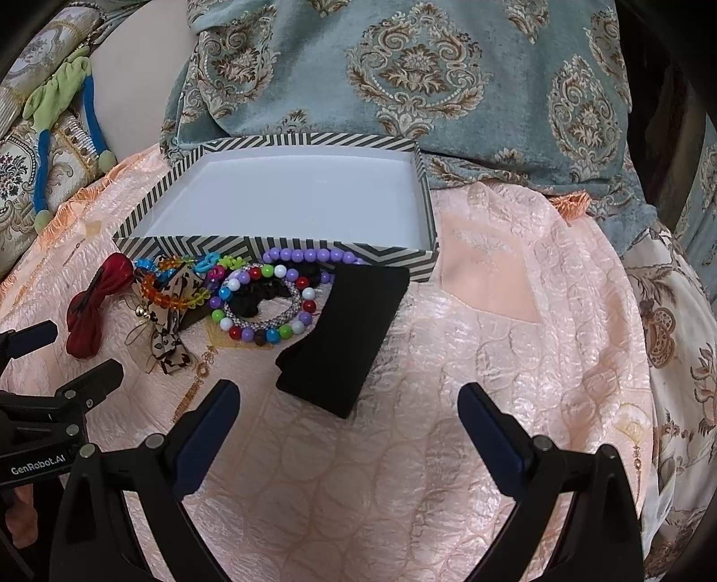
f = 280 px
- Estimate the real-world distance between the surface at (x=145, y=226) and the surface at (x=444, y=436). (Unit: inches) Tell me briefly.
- Measured in 3D, the distance from the surface at (x=145, y=226) to the surface at (x=444, y=436) is 14.9 in.
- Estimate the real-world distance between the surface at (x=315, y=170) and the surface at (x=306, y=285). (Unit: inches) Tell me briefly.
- Measured in 3D, the distance from the surface at (x=315, y=170) to the surface at (x=306, y=285) is 8.1 in.
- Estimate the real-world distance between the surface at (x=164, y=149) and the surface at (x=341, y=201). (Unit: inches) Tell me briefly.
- Measured in 3D, the distance from the surface at (x=164, y=149) to the surface at (x=341, y=201) is 15.9 in.
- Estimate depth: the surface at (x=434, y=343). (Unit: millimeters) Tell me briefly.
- From the viewpoint of this photo, the surface at (x=434, y=343) is 189 mm away.
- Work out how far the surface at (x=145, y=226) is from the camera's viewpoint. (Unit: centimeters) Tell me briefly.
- Looking through the camera, the surface at (x=145, y=226) is about 26.6 cm away.
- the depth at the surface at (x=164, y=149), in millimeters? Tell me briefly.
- The surface at (x=164, y=149) lies at roughly 379 mm from the camera.
